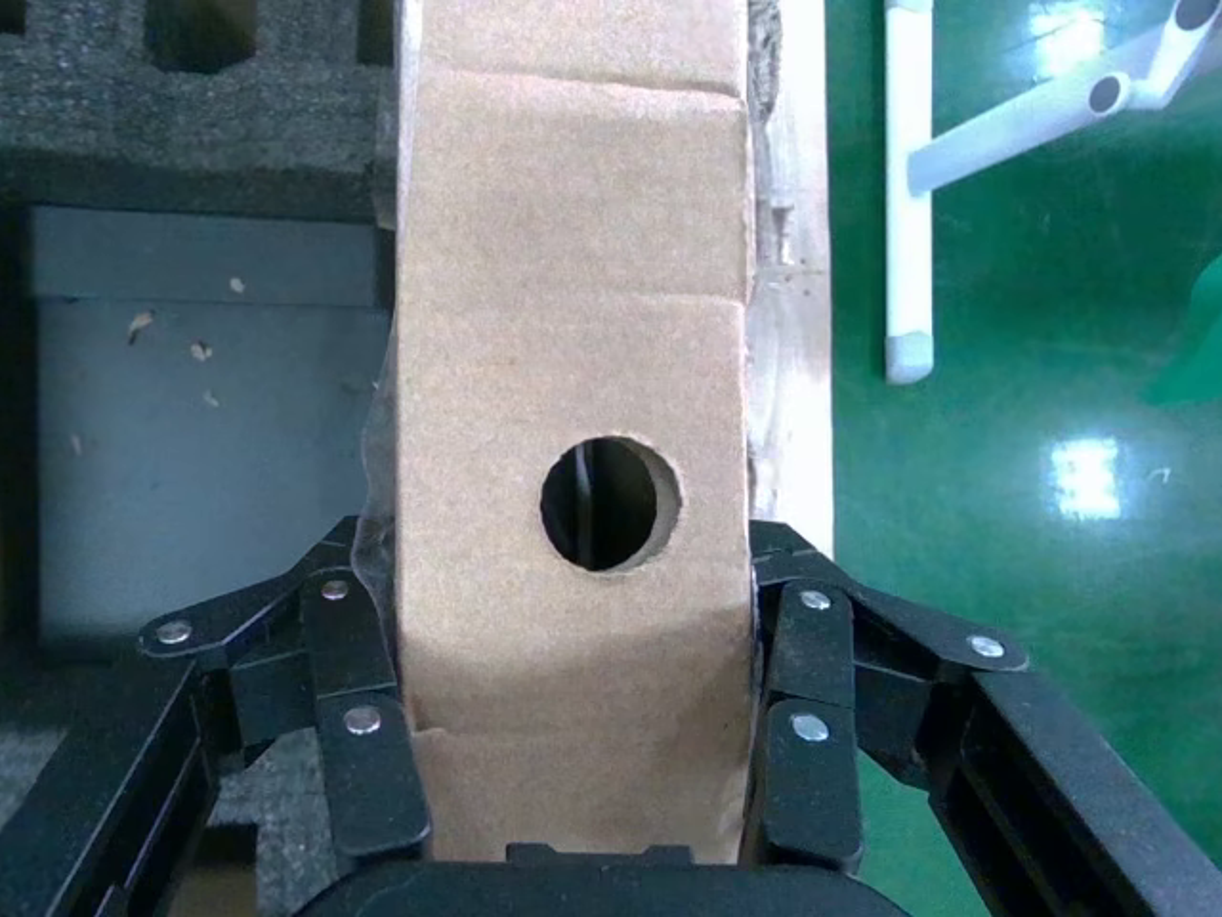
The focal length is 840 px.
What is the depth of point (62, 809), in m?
0.079
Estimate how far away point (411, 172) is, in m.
0.113
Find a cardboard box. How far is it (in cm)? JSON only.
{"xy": [573, 220], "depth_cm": 11.5}
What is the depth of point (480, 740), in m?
0.114
